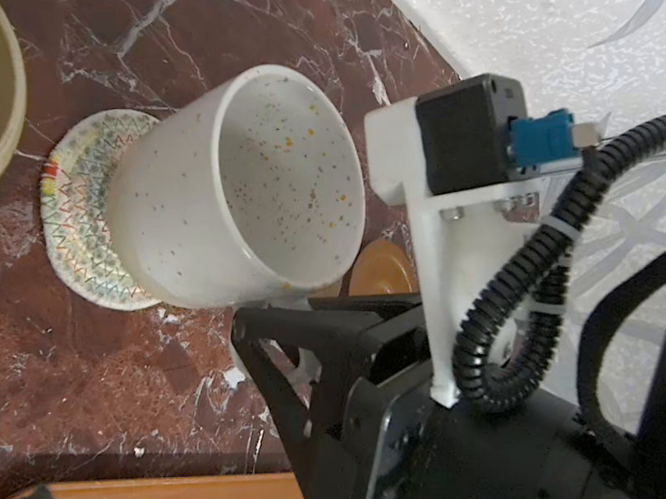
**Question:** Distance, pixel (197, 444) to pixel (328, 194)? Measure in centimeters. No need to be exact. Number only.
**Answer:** 18

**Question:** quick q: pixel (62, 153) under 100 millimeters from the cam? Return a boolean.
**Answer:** False

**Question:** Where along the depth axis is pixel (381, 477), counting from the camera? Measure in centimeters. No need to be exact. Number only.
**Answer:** 17

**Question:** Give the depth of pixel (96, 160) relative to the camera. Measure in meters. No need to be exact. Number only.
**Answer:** 0.30

